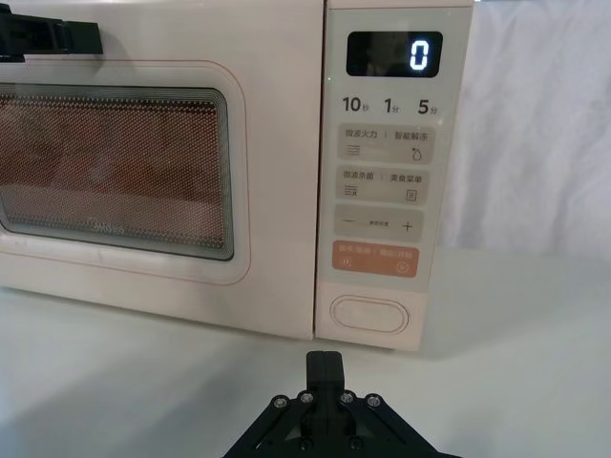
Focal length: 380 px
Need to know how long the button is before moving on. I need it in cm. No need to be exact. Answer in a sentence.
Along its longest axis, the button measures 6 centimetres.
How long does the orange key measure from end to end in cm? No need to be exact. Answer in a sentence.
The maximum extent of the orange key is roughly 6 centimetres.
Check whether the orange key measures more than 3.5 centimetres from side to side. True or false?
False
